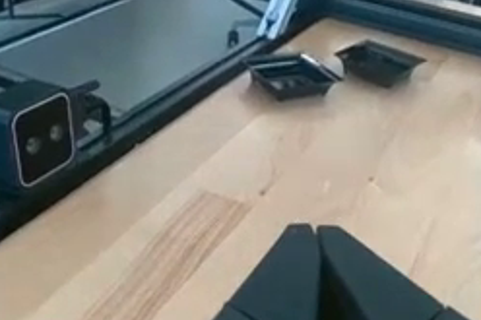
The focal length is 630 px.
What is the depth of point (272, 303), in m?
0.076
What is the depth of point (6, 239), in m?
0.311
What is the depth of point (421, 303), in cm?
7.6
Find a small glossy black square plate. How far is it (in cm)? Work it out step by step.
Pixel: (381, 64)
Endpoints: (341, 50), (410, 75)
Span in the image = sqrt((410 - 341)**2 + (75 - 50)**2) = 73 px
Physical span ~ 6.4 cm
Distance from the camera = focal length * physical span / span in the image = 630 * 6.4 / 73 = 55.2 cm
